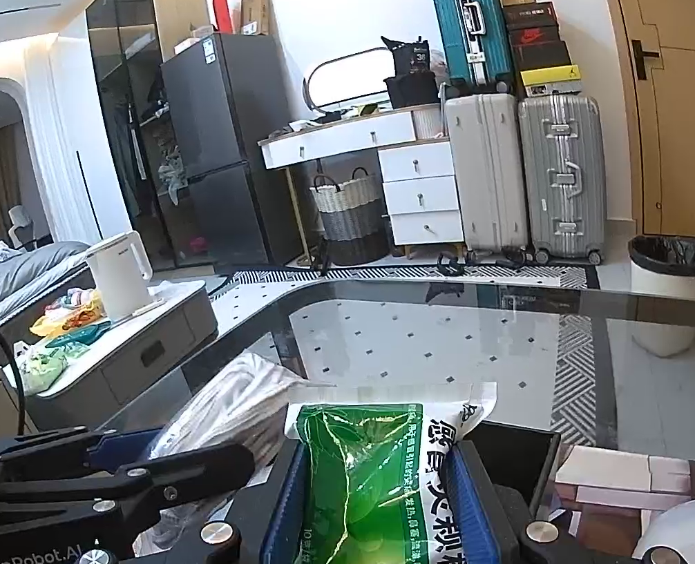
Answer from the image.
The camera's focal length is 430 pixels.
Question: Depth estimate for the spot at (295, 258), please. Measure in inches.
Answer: Depth: 99 inches.

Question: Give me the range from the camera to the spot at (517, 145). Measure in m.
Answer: 1.62 metres, roughly.

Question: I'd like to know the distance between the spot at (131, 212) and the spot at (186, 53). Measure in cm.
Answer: It comes to 132 centimetres.

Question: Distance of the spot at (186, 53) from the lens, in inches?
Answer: Roughly 82 inches from the viewpoint.

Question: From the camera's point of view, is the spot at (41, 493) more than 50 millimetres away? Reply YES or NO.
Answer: YES

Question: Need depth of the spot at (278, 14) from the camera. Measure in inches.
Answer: It's about 89 inches away.

